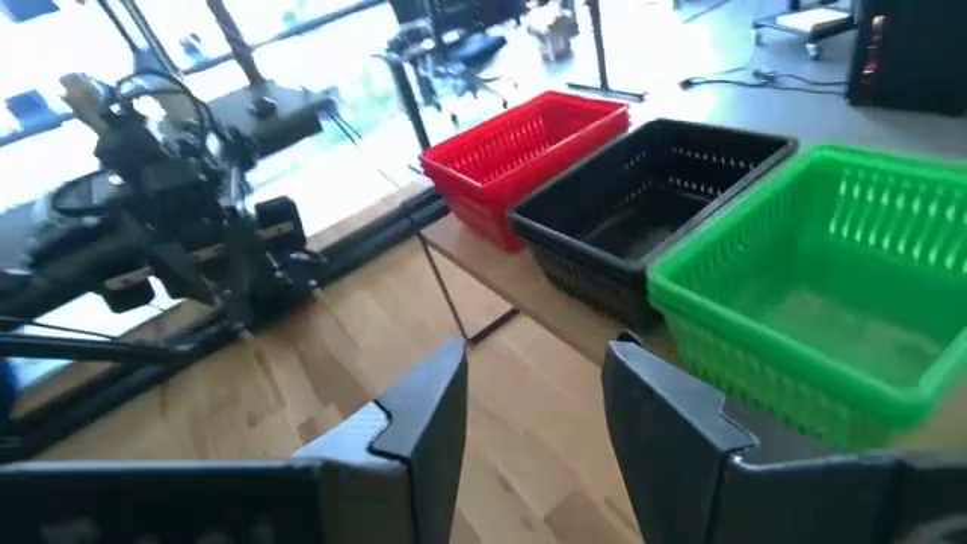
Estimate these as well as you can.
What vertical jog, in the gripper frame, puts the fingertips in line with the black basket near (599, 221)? Down: 1.5 inches.
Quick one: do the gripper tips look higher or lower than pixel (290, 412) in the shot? Higher.
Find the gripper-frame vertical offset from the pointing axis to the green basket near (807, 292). Down: 2.2 inches.
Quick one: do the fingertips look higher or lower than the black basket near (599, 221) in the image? Lower.
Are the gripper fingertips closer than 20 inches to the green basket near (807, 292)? Yes.
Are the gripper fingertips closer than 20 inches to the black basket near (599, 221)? Yes.
